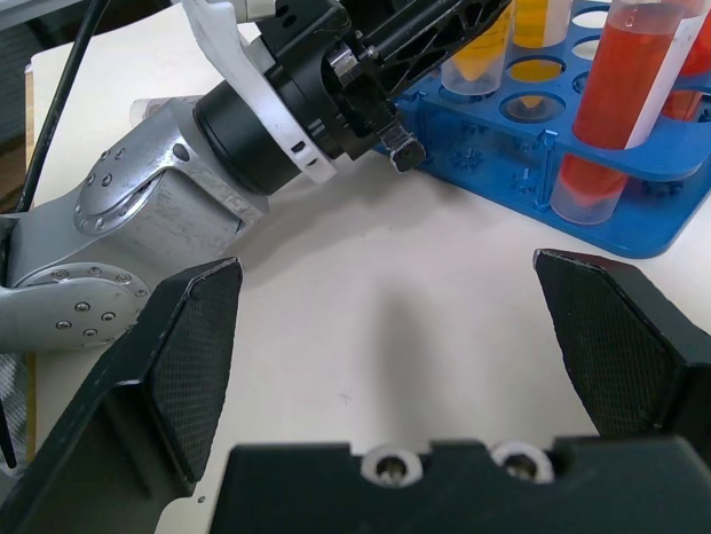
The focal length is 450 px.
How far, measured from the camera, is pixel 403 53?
0.486 ft

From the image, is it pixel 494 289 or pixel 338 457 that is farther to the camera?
pixel 494 289

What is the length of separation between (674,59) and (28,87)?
52.0cm

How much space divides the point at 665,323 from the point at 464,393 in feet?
0.331

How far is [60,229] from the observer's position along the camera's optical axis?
16.7 cm

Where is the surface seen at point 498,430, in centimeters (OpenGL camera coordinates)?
(4.7, -5.4, -14.9)

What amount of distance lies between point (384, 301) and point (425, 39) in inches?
3.98

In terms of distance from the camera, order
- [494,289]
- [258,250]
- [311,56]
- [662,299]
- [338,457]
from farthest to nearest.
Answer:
[258,250] → [494,289] → [311,56] → [662,299] → [338,457]

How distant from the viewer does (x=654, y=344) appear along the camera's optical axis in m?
0.066

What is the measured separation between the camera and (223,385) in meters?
0.087

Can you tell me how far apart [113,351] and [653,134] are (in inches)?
7.39

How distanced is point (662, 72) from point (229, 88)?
0.146m

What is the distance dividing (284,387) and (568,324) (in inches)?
4.53

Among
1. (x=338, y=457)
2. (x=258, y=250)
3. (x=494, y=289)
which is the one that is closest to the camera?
(x=338, y=457)

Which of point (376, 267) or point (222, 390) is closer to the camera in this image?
point (222, 390)

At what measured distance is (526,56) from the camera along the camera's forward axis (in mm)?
228

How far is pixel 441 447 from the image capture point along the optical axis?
0.170 feet

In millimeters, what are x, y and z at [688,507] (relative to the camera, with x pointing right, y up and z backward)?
(31, -22, -42)

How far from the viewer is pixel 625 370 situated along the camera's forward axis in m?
0.072

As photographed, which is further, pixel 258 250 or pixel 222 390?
pixel 258 250

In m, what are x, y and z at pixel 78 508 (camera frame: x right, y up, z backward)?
(-0.033, -0.029, -0.053)

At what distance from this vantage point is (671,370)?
0.203ft

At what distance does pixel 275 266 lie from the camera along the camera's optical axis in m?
0.219
